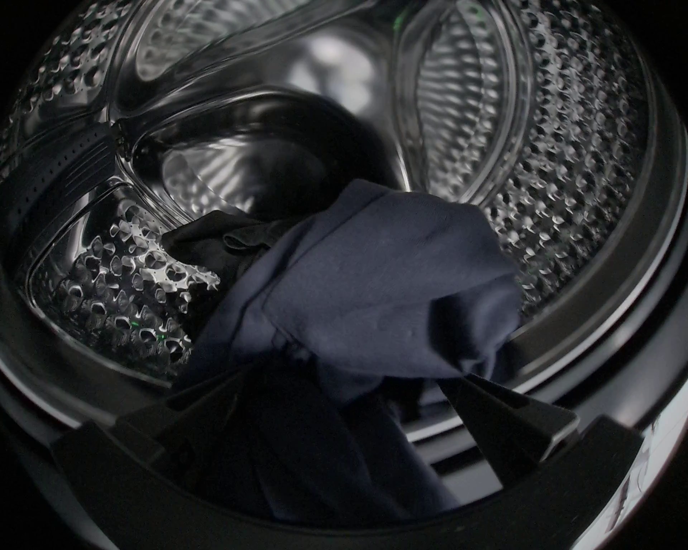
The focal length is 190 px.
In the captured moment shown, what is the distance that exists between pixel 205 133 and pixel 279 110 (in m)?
0.08

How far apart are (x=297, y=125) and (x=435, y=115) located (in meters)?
0.13

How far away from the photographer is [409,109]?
0.406ft

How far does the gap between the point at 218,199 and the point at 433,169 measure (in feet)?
0.83

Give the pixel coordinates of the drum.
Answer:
(560, 143)

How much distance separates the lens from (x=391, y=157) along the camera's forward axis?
158 millimetres

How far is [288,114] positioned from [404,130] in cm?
10.5

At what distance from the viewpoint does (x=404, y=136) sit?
0.15m

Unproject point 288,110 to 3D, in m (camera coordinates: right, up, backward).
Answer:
(-0.046, 0.138, -0.121)

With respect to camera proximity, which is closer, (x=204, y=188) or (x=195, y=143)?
(x=195, y=143)

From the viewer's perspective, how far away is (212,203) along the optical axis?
18.8cm

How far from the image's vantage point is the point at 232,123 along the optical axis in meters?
0.12

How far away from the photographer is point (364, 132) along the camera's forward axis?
14.1 centimetres

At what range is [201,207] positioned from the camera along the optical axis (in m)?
0.19

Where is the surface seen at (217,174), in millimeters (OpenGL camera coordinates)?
(-139, 110, -164)

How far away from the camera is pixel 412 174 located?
0.18 metres

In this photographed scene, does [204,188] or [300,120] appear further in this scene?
[204,188]
